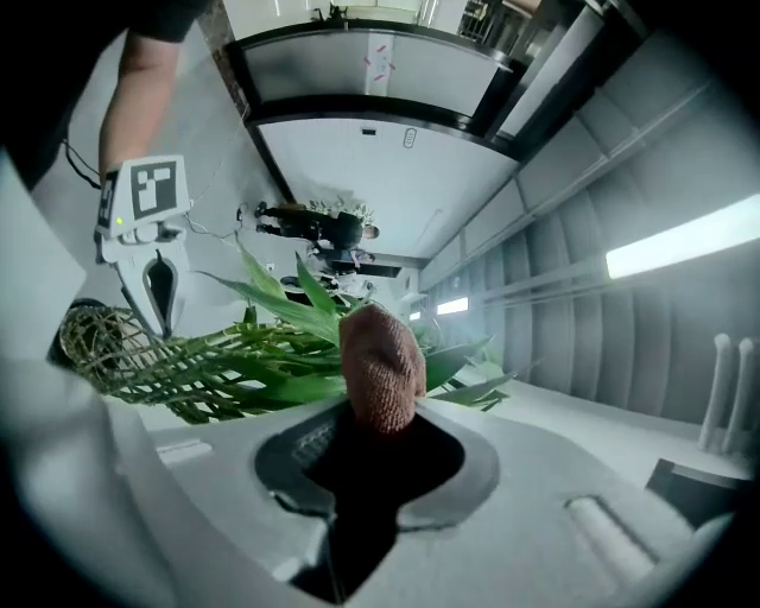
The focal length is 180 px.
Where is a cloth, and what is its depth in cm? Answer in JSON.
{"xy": [382, 358], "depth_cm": 8.9}
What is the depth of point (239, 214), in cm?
165.8
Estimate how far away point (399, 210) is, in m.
2.95
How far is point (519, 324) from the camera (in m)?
1.92
